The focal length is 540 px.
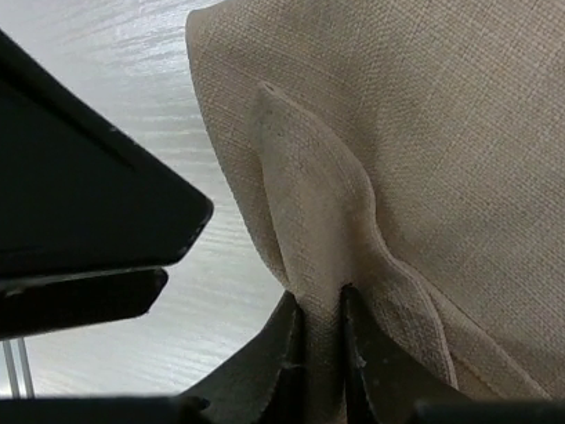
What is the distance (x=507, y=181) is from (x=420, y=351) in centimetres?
4.9

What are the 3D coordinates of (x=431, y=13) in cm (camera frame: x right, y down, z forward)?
(3.4, -4.5, 12.1)

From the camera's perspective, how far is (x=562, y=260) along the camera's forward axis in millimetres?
112

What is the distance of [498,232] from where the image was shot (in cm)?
12.0

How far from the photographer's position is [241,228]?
0.577 feet

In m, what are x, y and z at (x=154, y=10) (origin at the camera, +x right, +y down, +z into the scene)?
(-0.042, -0.067, 0.186)

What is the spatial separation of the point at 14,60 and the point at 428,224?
93 millimetres

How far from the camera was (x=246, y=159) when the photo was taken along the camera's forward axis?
150 mm

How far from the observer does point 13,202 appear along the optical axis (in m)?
0.077

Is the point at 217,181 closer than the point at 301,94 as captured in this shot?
No

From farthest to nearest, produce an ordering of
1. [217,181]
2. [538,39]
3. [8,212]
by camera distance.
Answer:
[217,181] → [538,39] → [8,212]

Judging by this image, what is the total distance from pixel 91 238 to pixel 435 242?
0.083 m

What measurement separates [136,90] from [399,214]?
11.3cm

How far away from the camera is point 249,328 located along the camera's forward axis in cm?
18.2

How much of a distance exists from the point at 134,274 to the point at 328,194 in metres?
0.051

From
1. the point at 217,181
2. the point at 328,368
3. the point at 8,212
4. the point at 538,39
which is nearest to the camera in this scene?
the point at 8,212

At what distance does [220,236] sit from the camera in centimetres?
18.3

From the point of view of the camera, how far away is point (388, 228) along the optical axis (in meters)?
0.138

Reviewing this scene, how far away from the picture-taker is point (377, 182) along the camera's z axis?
0.454ft

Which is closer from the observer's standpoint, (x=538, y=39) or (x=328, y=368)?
(x=538, y=39)

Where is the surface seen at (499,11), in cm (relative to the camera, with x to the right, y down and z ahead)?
(4.6, -4.3, 11.2)

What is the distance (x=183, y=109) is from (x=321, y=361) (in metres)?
0.099

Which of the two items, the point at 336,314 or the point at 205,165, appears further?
the point at 205,165
